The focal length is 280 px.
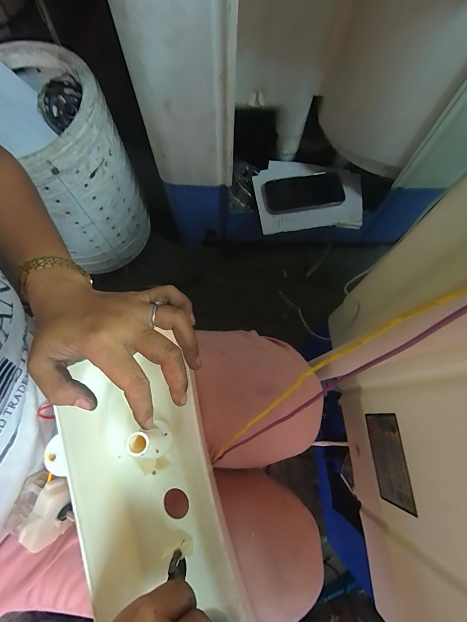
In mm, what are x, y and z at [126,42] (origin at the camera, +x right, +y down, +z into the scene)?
(-134, -331, 373)

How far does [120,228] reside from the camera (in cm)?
62.9

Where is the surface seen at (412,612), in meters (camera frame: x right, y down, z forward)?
(0.183, 0.309, 0.262)

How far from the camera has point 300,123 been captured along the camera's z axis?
1.966 ft

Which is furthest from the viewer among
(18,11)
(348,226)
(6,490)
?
(18,11)

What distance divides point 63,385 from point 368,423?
1.132 ft

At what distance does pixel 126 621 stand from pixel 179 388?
0.444 ft

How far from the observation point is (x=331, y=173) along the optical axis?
2.095ft

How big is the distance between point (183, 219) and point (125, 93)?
59.8 cm

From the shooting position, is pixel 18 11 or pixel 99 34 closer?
pixel 99 34

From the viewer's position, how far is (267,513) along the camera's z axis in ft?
0.82

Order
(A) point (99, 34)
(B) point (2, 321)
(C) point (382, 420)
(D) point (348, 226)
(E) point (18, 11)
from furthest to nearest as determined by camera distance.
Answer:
(E) point (18, 11) → (A) point (99, 34) → (D) point (348, 226) → (C) point (382, 420) → (B) point (2, 321)

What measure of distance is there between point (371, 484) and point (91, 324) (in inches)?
15.40

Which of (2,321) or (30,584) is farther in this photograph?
(30,584)

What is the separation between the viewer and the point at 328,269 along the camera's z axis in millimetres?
747

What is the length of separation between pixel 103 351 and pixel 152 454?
115 mm

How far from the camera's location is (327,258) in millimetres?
762

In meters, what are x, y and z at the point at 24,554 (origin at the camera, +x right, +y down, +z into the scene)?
(-0.218, 0.254, 0.262)

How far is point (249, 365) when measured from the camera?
26.8 centimetres

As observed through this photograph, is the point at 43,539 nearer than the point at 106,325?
No

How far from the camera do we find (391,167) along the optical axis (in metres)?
0.56

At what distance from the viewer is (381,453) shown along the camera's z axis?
12.79 inches

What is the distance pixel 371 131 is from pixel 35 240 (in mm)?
574
